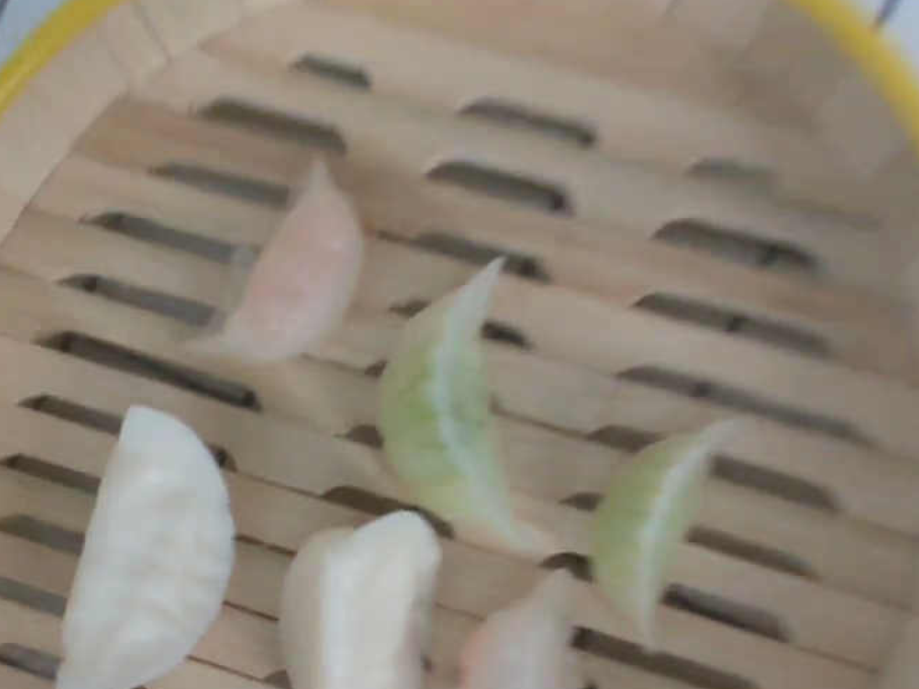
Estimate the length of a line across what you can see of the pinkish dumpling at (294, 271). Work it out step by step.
Real size ≈ 3.9 cm
Edge pixels: (253, 362), (335, 184)
Size in pixels = √((335 − 253)² + (362 − 184)²) = 196 px
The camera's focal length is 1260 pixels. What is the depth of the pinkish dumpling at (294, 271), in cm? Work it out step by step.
Depth = focal length × real size ÷ size in pixels = 1260 × 3.9 ÷ 196 = 25.1 cm
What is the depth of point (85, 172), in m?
0.256
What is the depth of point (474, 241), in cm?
26.2
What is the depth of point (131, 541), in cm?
24.1
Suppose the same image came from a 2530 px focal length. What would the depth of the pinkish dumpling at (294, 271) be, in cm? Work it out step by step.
Depth = focal length × real size ÷ size in pixels = 2530 × 3.9 ÷ 196 = 50.3 cm
